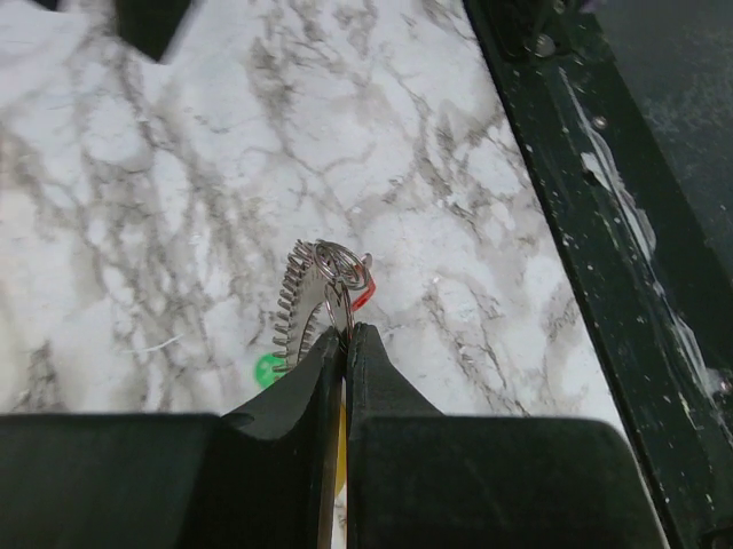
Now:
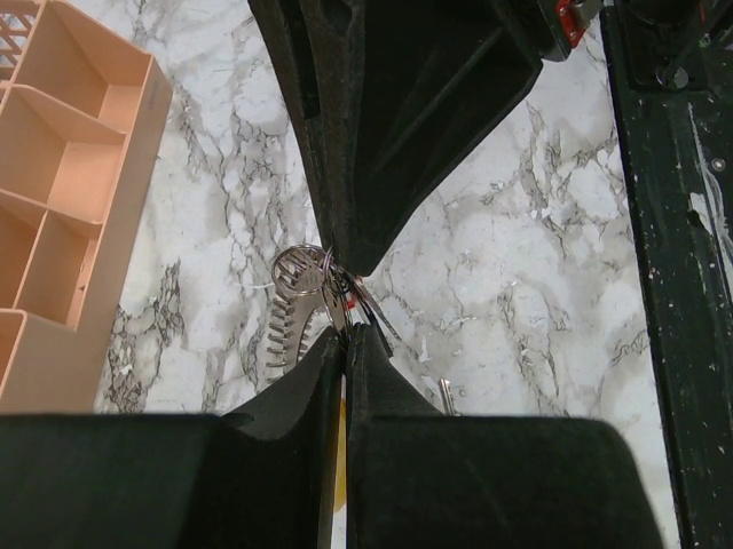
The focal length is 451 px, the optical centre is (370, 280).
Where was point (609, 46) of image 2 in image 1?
[475, 22]
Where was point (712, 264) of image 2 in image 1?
[617, 219]
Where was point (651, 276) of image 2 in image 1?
[565, 242]
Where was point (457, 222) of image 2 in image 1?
[363, 228]
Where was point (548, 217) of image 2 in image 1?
[454, 204]
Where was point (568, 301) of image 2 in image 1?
[494, 286]
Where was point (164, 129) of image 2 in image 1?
[2, 187]
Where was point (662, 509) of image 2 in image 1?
hidden
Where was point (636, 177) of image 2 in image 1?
[529, 148]
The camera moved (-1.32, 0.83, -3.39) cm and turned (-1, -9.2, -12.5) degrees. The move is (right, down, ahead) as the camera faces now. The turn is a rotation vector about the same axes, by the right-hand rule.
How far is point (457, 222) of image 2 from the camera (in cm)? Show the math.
Match in image 1: (363, 228)
Lens distortion: small
With the camera's turn undone = (363, 228) rotated by (1, 9.2, 12.5) degrees = (448, 227)
Shift in x = 448 − 457 = -9 px, too small to triangulate
Estimated depth ≈ 37.6 cm
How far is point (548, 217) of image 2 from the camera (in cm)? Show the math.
Match in image 1: (454, 204)
Lens distortion: small
With the camera's turn undone = (454, 204) rotated by (1, 9.2, 12.5) degrees = (548, 221)
Shift in y = 221 − 217 = 4 px, too small to triangulate
Estimated depth ≈ 37.9 cm
